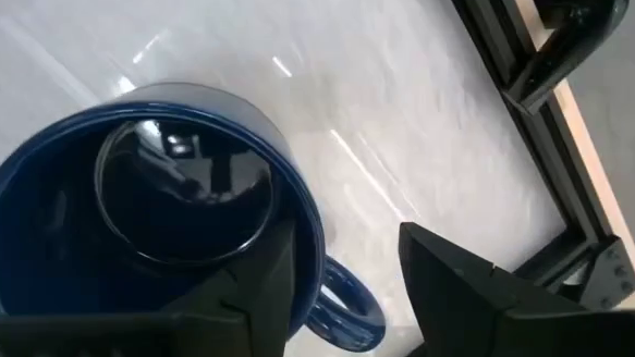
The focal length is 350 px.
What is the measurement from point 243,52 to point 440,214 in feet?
0.533

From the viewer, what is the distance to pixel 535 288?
0.211ft

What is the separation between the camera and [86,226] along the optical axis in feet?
0.552

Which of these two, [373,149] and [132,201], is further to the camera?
[373,149]

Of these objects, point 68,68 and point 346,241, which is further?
point 346,241

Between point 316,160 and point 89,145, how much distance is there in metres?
0.114

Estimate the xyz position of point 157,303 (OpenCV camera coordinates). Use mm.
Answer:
(-76, 60, 169)

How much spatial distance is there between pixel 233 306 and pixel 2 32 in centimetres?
17.9

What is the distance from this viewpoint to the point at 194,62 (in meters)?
0.177

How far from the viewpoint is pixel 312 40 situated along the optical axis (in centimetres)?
18.7

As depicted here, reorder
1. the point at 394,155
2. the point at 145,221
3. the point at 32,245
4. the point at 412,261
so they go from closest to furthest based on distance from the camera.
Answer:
the point at 412,261 < the point at 32,245 < the point at 145,221 < the point at 394,155

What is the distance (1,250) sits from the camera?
4.65 inches

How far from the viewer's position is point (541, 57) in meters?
0.189

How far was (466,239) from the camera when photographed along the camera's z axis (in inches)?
9.94

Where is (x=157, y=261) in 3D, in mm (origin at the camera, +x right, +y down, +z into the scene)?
(-87, 46, 194)

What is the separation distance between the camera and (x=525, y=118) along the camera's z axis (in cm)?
22.1

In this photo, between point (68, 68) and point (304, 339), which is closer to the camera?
point (68, 68)

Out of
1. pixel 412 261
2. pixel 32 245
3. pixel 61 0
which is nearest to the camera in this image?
pixel 412 261

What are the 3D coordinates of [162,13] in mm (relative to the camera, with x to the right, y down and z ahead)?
(-73, -78, 168)

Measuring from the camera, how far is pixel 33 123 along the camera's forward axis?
169 mm

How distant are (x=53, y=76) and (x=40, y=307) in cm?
10.4

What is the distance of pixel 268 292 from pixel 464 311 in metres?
0.039

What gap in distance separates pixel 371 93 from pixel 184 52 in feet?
0.334
